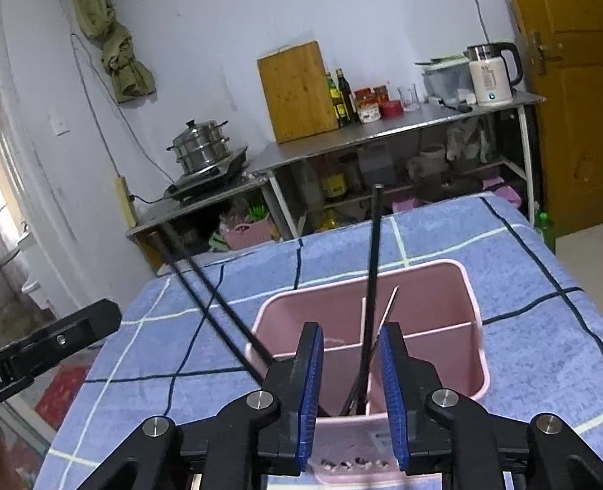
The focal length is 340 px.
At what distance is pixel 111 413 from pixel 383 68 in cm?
162.2

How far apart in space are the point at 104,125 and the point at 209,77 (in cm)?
58.0

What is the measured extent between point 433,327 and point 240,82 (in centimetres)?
163.5

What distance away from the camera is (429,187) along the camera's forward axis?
53.81 inches

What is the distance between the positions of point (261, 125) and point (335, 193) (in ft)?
1.69

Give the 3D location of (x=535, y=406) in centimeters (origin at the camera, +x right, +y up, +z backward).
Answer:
(18.9, -13.7, -21.3)

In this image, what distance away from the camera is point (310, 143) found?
1.40 m

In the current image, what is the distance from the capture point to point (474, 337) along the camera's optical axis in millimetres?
186

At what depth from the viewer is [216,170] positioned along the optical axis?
133.0 cm

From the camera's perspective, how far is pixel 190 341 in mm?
500

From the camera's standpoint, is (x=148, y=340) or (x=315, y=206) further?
(x=315, y=206)

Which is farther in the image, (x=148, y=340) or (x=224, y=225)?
(x=224, y=225)

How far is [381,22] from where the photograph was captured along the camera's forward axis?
52.22 inches

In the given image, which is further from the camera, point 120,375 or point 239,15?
point 239,15

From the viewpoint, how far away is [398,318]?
24.7 centimetres

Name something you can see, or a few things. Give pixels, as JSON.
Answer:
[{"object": "pink holder", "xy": [463, 320]}]

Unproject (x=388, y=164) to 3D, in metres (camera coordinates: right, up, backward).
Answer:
(0.396, 0.373, -1.516)

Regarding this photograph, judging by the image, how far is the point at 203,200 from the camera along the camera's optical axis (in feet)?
4.39
